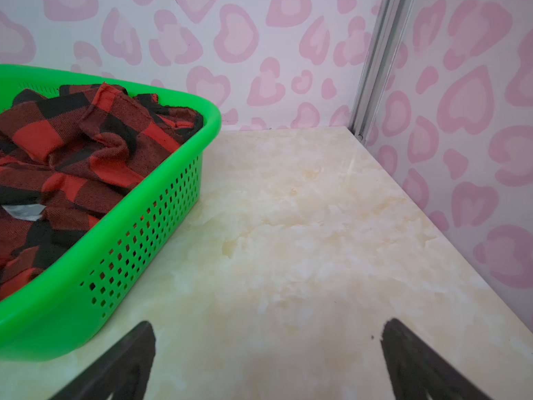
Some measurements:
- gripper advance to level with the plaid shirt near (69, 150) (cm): 15.8
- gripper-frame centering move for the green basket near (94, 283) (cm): 10.7 left; 2.0 down
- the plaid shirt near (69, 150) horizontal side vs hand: left
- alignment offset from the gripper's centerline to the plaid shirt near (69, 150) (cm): 18.7 left; 3.0 up
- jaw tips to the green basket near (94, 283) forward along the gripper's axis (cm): 4.7
